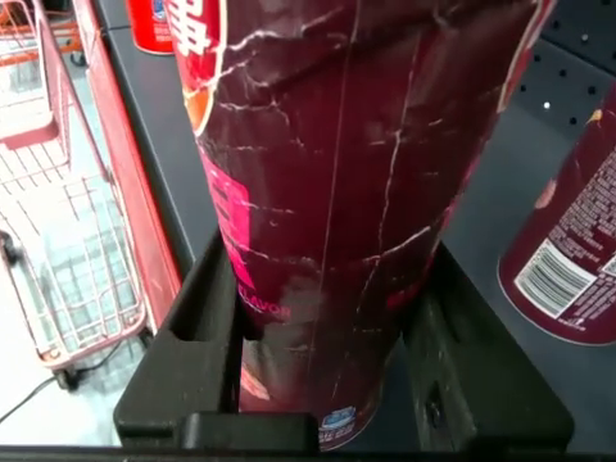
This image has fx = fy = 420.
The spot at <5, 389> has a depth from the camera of 38 in.
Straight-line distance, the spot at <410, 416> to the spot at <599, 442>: 3 in.
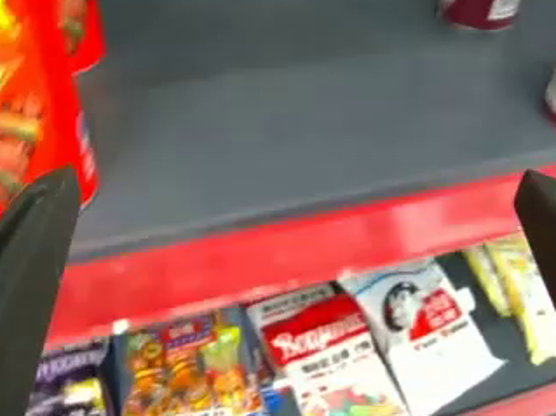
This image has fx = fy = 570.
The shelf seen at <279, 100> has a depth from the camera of 15 in.
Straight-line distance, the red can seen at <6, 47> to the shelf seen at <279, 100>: 7 in.
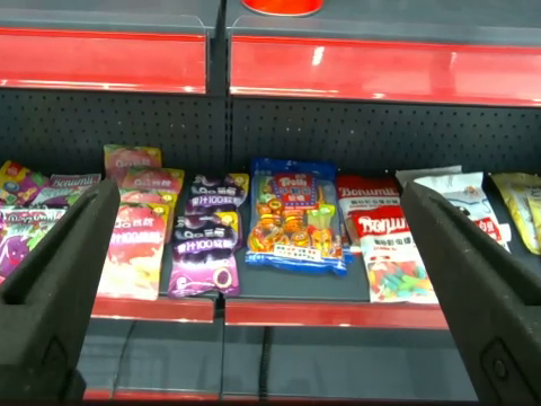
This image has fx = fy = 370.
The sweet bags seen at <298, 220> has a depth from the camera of 25 in.
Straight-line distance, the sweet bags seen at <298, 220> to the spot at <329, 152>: 7 in.
